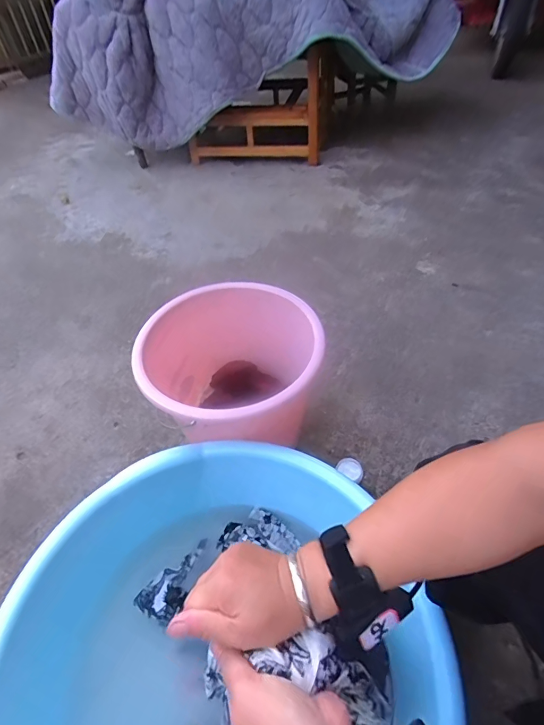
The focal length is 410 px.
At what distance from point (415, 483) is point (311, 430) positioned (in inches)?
23.48

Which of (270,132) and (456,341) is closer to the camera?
(456,341)

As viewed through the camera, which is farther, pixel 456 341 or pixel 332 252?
pixel 332 252

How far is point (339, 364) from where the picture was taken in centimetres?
104.3

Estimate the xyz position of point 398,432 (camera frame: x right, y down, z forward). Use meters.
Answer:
(0.277, 0.153, 0.893)

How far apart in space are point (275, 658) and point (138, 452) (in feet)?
2.225

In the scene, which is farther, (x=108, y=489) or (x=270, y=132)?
(x=270, y=132)

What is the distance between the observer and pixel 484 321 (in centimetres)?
108.0

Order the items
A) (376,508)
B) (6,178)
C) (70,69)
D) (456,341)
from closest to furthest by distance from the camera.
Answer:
(376,508)
(456,341)
(70,69)
(6,178)

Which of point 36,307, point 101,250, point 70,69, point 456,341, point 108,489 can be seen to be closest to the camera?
point 108,489

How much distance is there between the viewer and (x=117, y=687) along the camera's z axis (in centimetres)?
58.1

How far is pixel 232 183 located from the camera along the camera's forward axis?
64.83 inches

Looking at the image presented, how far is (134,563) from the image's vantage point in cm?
66.7

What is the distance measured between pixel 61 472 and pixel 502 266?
1312 millimetres

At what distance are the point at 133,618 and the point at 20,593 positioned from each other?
177 millimetres

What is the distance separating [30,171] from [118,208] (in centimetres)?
69.3

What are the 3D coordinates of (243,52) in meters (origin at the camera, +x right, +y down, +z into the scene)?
(-0.108, -1.154, 1.512)

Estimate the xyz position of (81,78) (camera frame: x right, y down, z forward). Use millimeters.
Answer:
(-772, -1148, 1642)

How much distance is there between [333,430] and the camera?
3.019ft

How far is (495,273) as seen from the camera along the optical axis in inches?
47.22

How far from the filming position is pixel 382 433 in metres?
0.895

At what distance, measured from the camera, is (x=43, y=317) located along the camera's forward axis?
1.230 m

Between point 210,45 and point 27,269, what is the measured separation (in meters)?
1.049
